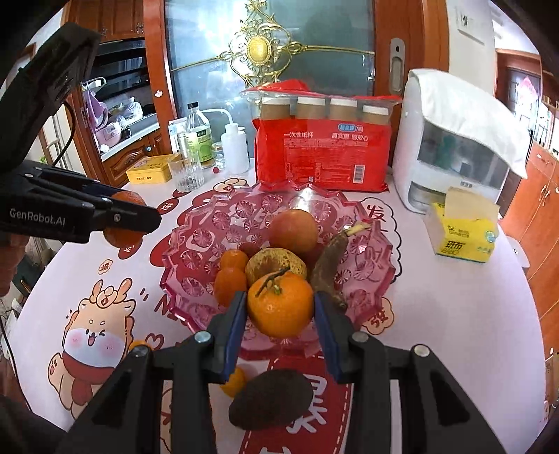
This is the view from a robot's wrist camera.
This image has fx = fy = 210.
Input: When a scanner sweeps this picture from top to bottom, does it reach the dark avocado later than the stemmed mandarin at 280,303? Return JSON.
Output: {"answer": "yes"}
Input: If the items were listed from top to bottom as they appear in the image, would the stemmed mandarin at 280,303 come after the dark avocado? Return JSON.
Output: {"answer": "no"}
